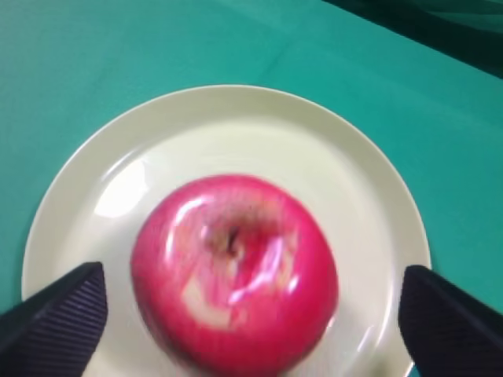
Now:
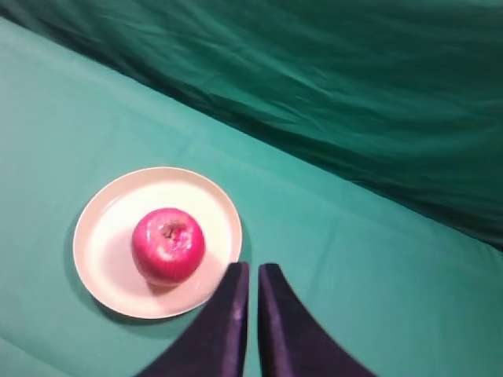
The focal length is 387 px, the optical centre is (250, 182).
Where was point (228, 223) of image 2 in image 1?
[379, 220]
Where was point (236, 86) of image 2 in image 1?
out of view
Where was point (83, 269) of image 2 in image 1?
hidden
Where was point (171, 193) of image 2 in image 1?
[250, 145]
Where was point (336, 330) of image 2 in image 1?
out of view
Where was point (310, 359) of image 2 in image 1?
on the gripper
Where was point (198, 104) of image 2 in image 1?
out of view
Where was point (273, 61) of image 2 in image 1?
out of view
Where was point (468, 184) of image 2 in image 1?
out of view
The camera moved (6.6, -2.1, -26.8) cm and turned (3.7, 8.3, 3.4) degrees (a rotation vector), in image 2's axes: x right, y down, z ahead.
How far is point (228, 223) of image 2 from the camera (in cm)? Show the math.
In image 1: (379, 220)
Lens distortion: small
With the camera's turn undone = (379, 220) rotated by (-3.7, -8.3, -3.4) degrees = (323, 238)
Shift in x = 323 - 228 = 95 px
Pixels from centre = 323 - 250 = 73 px
Depth = (focal length * move right - pixels from centre * move ahead) / shift = (387 * 6.6 - 73 * (-26.8)) / 95 = (2554.2 - (-1956.4)) / 95 = 4510.6 / 95 = 47.5 cm
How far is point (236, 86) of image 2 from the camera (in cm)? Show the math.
In image 1: out of view, so can't triangulate
Depth: about 55.7 cm
